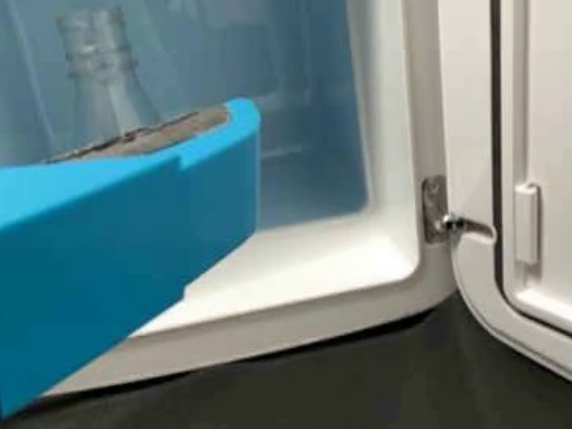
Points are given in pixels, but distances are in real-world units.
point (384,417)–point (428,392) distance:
0.023 m.
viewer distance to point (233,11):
0.463 m.
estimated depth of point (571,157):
0.254 m.
